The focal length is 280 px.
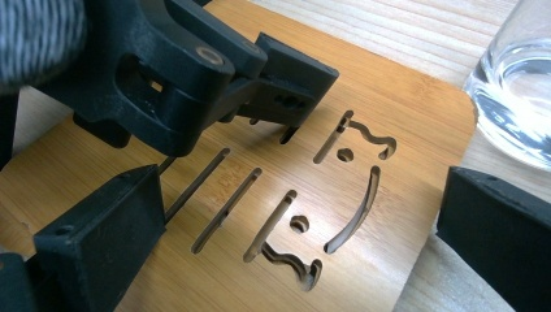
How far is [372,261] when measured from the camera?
3.07 inches

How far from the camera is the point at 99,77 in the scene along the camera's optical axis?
0.05 meters

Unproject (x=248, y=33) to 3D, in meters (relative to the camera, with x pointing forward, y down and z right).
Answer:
(0.136, -0.059, -0.012)

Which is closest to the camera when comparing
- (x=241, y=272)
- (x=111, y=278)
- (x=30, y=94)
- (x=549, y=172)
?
(x=111, y=278)

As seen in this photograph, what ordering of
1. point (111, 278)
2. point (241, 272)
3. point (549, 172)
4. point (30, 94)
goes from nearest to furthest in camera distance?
point (111, 278)
point (241, 272)
point (549, 172)
point (30, 94)

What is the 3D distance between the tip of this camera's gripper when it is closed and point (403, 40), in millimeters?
98

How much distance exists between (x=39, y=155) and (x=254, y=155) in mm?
80

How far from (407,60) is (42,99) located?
0.19m

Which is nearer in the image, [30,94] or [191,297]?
[191,297]

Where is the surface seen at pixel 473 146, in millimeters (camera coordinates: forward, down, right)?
(118, -4, 84)

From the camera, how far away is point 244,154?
0.10 metres

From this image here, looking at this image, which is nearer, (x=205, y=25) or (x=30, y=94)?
(x=205, y=25)

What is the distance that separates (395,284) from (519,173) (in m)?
0.08

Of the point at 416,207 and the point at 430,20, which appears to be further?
the point at 430,20

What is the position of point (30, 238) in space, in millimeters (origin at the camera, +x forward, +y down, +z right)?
(89, 26, -78)

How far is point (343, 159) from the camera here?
0.10m

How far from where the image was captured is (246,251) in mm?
83

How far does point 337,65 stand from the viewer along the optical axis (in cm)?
11.3

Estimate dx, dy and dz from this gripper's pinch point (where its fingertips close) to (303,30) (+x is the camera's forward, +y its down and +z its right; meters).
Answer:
(0.020, -0.066, 0.005)

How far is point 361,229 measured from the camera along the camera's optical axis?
83 millimetres

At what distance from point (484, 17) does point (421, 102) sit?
0.339 feet

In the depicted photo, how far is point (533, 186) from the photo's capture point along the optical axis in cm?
10.9

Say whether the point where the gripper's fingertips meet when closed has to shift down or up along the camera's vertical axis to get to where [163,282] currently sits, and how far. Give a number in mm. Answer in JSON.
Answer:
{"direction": "down", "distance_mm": 30}

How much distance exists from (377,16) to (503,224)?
13.6 cm

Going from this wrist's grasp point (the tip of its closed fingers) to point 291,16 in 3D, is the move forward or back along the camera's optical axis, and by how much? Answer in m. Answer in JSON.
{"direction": "forward", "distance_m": 0.051}

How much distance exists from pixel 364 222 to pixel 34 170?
0.12m

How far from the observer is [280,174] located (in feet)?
0.30
